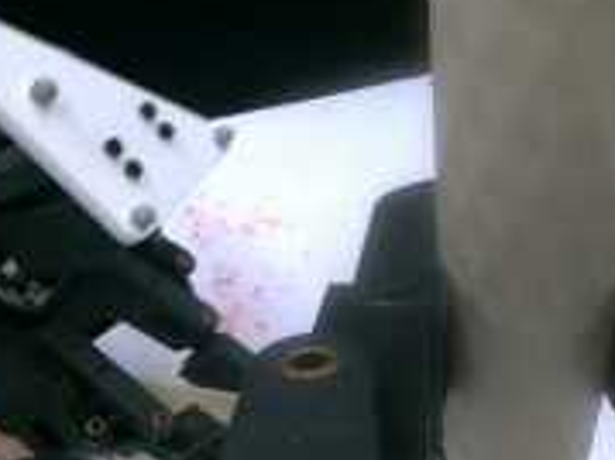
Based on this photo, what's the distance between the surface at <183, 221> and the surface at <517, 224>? Straight line: 348 mm.
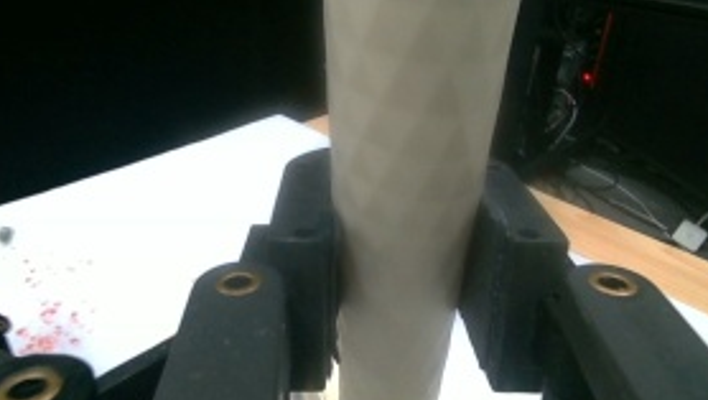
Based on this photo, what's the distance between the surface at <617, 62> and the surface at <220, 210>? Straight line: 1702 mm.
